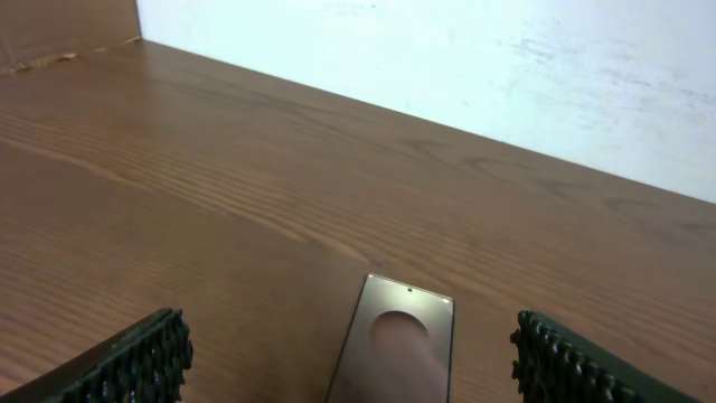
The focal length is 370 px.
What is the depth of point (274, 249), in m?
0.32
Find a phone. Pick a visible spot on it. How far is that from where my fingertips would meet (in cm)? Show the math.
Where the fingertips would meet: pixel (357, 330), depth ≈ 9.5 cm
Phone: pixel (396, 352), depth ≈ 26.0 cm
Ahead = object depth - fingertip depth = 26.0 - 9.5 = 16.5 cm
Right of the fingertips ≈ 2.7 cm
Down from the fingertips ≈ 7.4 cm
Distance = √(ahead² + right² + down²) = √(16.5² + 2.7² + 7.4²) = 18.3 cm
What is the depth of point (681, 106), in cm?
50.8
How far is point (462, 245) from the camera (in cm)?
37.2
